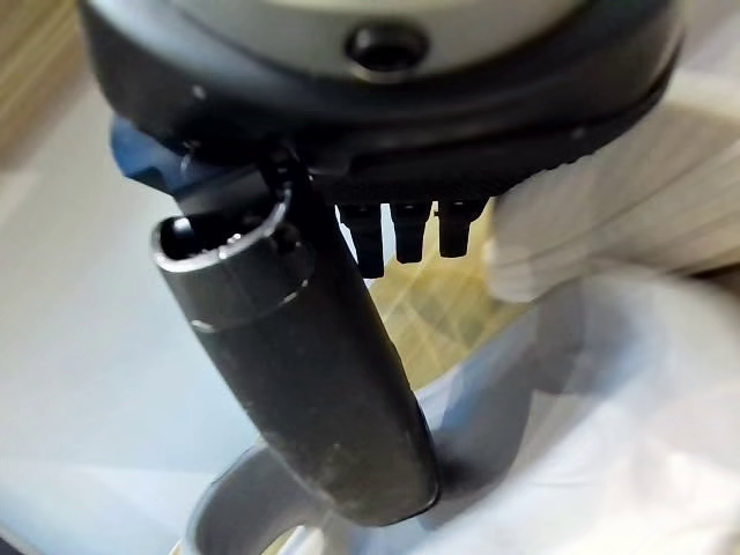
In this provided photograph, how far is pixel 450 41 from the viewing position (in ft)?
0.14

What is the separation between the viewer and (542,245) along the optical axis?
12.0 centimetres

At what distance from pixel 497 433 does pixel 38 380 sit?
1.031ft

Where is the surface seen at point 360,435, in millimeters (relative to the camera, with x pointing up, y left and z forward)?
(-37, 2, 88)

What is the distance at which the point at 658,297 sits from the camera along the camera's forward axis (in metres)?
0.09

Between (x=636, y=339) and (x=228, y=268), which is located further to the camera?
(x=636, y=339)

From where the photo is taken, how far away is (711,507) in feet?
0.20

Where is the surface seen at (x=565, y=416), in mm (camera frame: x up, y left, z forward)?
(-36, -55, 97)

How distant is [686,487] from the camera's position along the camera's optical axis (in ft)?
0.22

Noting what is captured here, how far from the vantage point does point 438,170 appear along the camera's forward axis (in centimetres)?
6.1

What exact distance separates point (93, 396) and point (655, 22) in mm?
331

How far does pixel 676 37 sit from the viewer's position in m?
0.05

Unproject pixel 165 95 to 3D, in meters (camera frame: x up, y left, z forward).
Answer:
(0.025, 0.027, 0.046)

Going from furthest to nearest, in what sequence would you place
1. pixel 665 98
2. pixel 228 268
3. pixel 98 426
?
pixel 98 426 → pixel 665 98 → pixel 228 268

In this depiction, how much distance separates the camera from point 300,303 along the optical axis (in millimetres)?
65

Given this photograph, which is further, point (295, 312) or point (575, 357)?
point (575, 357)

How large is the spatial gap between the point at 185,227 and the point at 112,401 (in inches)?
9.93

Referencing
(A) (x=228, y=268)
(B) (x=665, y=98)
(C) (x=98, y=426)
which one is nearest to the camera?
(A) (x=228, y=268)

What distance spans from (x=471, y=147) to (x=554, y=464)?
85 millimetres

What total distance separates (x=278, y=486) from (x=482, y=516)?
0.08 meters

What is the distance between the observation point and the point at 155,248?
6.3 centimetres

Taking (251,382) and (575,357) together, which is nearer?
(251,382)

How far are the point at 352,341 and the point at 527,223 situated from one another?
3.02 inches
